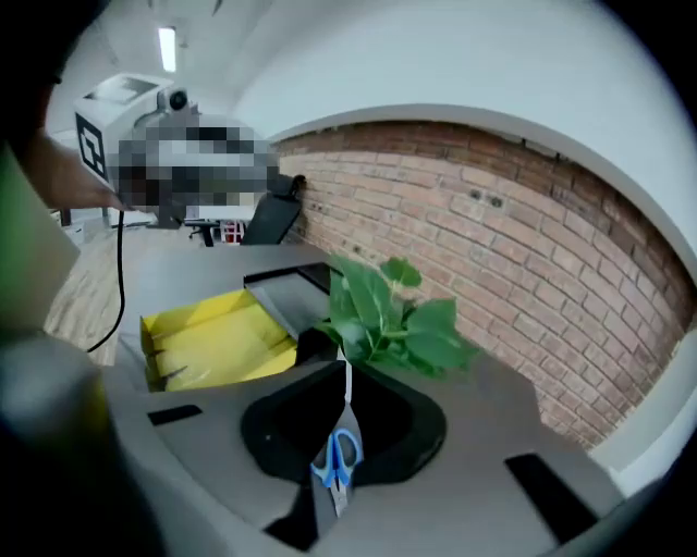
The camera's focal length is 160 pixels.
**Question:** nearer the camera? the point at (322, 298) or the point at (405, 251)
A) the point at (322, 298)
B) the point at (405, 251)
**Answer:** A

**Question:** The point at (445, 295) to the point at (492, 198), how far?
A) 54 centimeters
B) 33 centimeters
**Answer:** B

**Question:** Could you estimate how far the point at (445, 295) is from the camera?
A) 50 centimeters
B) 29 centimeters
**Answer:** A

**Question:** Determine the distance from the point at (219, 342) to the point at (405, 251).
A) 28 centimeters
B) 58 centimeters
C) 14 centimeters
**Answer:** B

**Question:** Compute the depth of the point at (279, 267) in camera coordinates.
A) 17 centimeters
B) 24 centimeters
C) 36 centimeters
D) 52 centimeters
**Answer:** D

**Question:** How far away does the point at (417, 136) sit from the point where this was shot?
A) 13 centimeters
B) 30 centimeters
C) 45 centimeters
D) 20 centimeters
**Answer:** C

